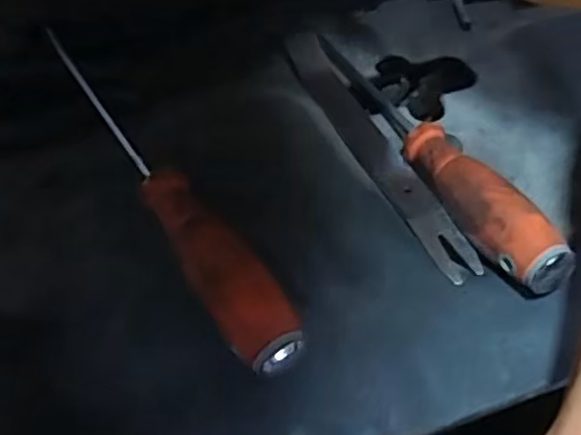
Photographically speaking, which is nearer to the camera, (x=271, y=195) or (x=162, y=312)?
(x=162, y=312)

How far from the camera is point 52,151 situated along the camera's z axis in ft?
1.306

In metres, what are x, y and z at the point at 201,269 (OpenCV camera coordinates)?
(-0.038, 0.023, 0.299)

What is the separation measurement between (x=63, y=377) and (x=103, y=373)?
1.7 cm

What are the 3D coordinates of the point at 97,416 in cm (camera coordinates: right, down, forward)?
(-8.2, 8.5, 29.6)

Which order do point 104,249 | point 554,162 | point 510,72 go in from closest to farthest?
1. point 104,249
2. point 554,162
3. point 510,72

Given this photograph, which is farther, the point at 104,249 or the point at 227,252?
the point at 104,249

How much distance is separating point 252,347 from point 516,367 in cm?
12.0

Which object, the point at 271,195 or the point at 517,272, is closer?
the point at 517,272

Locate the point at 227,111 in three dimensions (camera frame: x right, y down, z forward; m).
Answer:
(-0.038, -0.065, 0.421)

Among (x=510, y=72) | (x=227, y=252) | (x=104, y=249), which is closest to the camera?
(x=227, y=252)

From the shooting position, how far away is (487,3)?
475mm

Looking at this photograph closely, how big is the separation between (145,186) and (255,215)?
2.20 inches

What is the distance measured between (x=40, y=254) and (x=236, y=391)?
12.1 centimetres

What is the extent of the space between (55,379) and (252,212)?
0.392 feet

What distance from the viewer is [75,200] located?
1.191 feet

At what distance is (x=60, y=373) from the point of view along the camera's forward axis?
11.89 inches

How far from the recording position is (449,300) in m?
0.326

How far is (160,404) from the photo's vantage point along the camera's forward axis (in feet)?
0.994

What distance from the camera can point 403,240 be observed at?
1.138 ft

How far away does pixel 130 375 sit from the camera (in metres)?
0.307

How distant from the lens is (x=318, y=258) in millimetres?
339

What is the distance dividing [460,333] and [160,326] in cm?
13.8
